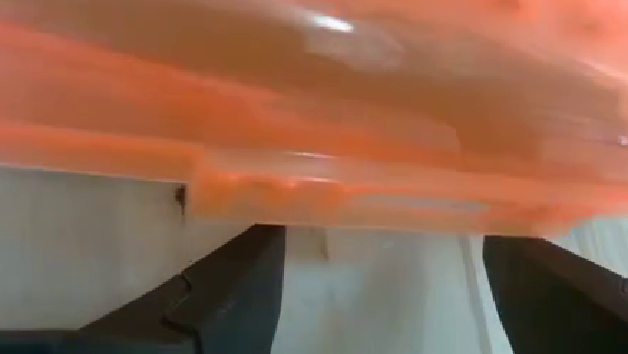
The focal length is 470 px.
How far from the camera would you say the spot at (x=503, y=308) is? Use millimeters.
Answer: That's 96 millimeters.
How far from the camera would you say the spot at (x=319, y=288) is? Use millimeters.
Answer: That's 109 millimeters.
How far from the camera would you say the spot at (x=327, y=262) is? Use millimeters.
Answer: That's 113 millimeters.
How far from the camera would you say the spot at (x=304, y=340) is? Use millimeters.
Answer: That's 104 millimeters.
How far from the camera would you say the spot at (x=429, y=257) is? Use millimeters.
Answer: That's 120 millimeters.
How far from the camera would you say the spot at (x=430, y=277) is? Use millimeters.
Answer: That's 119 millimeters.
